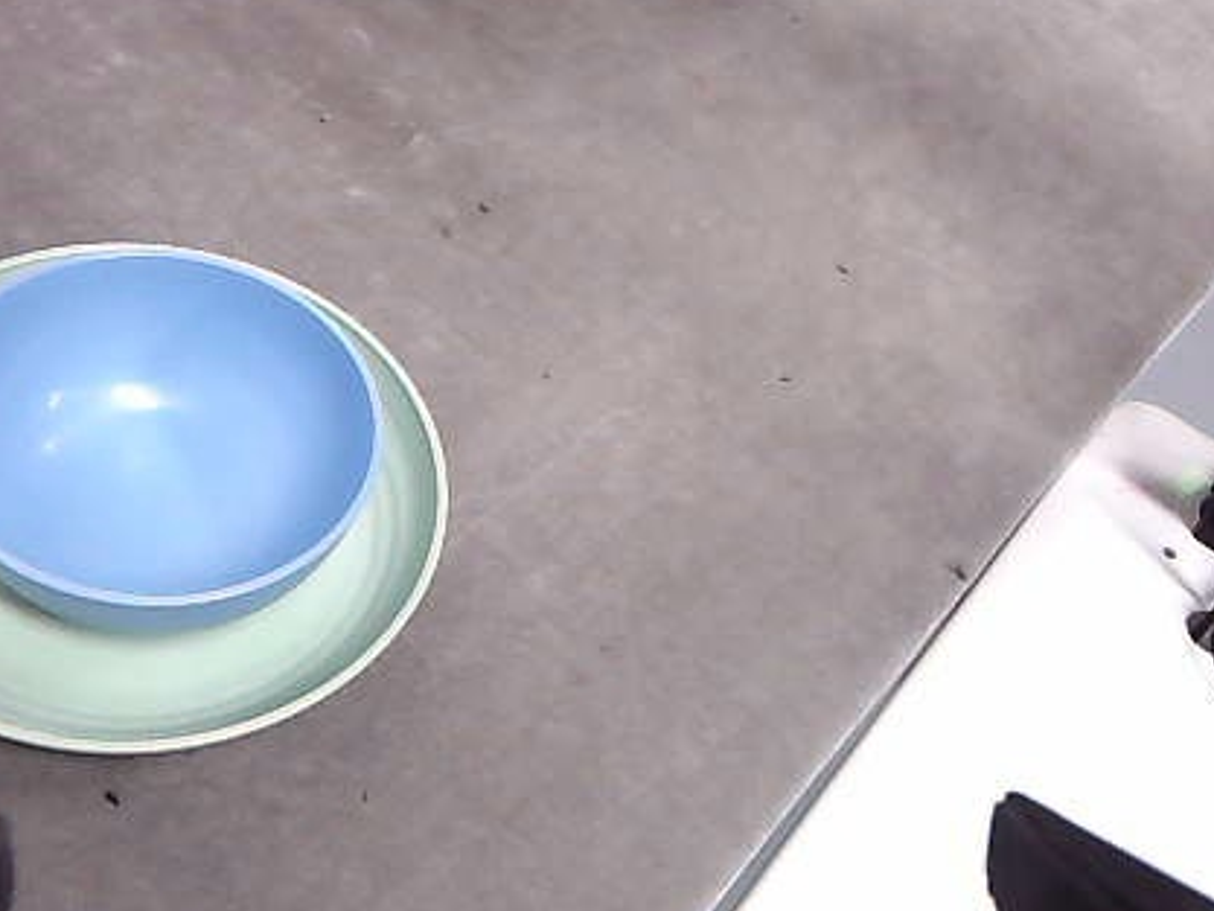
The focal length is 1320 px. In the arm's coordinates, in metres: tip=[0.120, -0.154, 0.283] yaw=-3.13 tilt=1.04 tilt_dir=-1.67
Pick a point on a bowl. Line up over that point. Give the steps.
Bowl: at (141, 432)
Where the gripper would land: below the picture
Offset right in the picture ≈ -0.085 m
Offset up in the picture ≈ 0.254 m
Picture right, in the arm's axes = (cos(yaw), sin(yaw)) = (cos(-3.13), sin(-3.13)) = (-1.000, -0.012)
Picture up, in the arm's axes = (-sin(yaw), cos(yaw)) = (0.012, -1.000)
Move = offset right × picture right + offset up × picture up = -0.085 × (-1.000, -0.012) + 0.254 × (0.012, -1.000) = (0.088, -0.253) m
Goal = tip + move = (0.120, -0.154) + (0.088, -0.253) = (0.208, -0.407) m
Length of the move = √(0.088² + (-0.253)²) = 0.268 m
Lined up already (within 0.02 m)? 0.268 ≥ 0.02, so no
